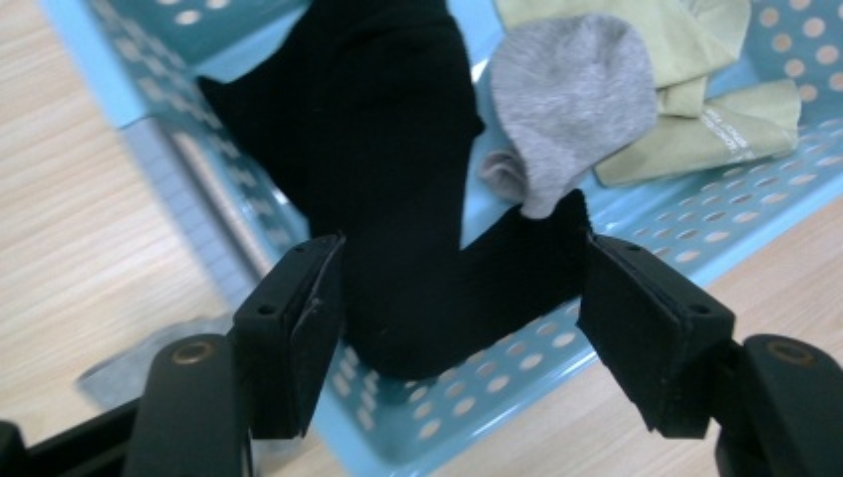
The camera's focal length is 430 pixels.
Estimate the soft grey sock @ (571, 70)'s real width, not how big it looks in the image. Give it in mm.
89 mm.
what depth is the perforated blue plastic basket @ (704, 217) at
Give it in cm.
19.1 cm.
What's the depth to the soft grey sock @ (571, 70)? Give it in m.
0.200 m.
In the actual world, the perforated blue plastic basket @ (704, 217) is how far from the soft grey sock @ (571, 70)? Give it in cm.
9.0 cm.
